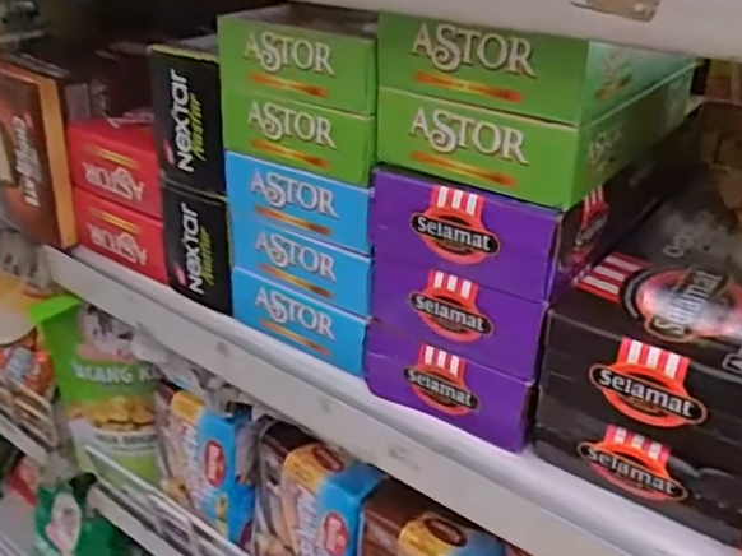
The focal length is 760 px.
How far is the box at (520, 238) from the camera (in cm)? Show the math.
Edges: (370, 199), (671, 184)
Actual size ≈ 13.4 cm
Size in the image = √((671 − 370)² + (199 − 184)²) = 301 px
Depth = focal length × actual size / size in the image = 760 × 13.4 / 301 = 33.8 cm
